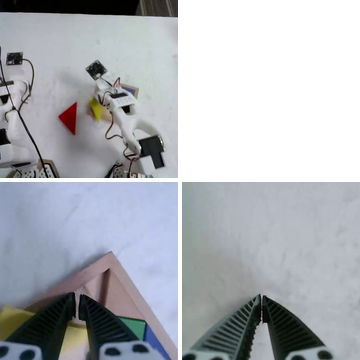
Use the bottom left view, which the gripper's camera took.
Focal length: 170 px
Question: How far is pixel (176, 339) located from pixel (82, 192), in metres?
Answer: Approximately 0.142 metres.

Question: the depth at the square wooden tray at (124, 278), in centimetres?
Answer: Approximately 12.8 centimetres.

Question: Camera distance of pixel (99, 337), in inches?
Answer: Approximately 3.3 inches.

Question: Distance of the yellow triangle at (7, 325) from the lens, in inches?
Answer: Approximately 4.1 inches.

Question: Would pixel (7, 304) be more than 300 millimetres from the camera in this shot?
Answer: No.

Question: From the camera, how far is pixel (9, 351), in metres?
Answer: Approximately 0.070 metres.

